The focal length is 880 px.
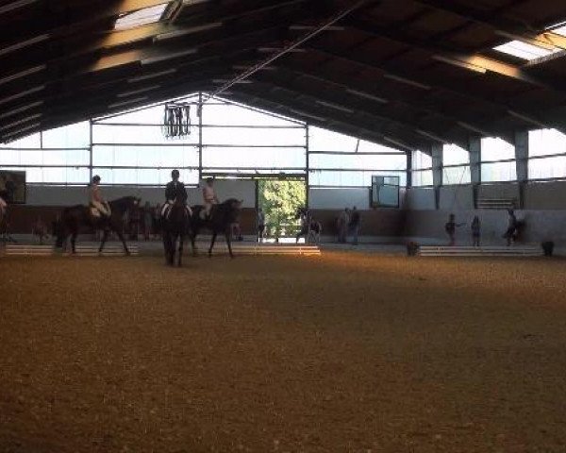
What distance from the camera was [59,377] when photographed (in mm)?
6754

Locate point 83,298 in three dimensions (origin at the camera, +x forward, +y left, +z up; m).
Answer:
(12.81, 2.90, -1.05)

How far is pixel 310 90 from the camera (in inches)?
1491

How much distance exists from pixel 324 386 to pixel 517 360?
216 centimetres

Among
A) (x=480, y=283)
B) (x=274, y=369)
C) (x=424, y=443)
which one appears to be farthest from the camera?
(x=480, y=283)

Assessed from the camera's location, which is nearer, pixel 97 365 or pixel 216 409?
pixel 216 409

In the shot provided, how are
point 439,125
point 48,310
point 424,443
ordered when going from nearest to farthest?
point 424,443 < point 48,310 < point 439,125

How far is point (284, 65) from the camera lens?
33.3 m

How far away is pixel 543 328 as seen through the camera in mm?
9977

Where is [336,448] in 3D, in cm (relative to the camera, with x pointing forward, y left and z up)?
(480, -29, -121)

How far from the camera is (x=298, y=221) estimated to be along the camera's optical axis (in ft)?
172

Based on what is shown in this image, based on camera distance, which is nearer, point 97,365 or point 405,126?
point 97,365

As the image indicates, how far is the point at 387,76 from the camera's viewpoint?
106 feet

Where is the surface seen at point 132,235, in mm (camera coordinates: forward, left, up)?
(40125, 6850, -408)

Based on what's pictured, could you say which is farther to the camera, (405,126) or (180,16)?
(405,126)

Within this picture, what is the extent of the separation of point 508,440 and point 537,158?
98.8ft

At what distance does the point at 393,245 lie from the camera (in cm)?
4112

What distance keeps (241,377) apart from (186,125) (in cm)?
2455

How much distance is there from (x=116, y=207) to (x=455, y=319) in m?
15.5

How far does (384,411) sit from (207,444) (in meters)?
1.32

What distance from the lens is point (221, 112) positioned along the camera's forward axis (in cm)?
4291

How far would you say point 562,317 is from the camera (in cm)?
1116

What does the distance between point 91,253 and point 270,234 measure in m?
27.9
